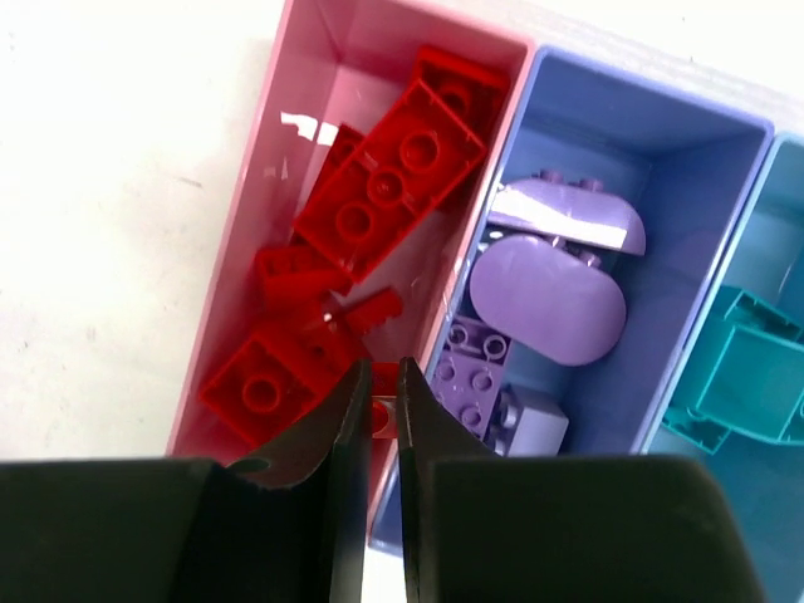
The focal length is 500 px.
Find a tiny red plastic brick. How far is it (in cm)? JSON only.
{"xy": [420, 151], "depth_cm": 16.3}
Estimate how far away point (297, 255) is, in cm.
18.6
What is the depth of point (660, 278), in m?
0.176
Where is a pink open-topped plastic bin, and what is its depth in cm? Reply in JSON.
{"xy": [342, 59], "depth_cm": 20.5}
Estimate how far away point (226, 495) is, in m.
0.042
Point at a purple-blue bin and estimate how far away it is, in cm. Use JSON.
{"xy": [682, 156], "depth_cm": 18.5}
